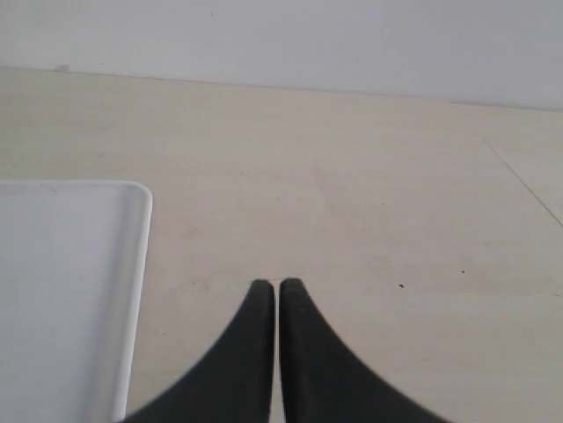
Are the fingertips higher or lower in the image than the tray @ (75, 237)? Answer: Lower.
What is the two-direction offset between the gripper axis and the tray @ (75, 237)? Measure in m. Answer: Left 0.169m, then down 0.090m.
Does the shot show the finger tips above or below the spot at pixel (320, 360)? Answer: Above.
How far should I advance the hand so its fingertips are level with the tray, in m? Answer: 0.233m.
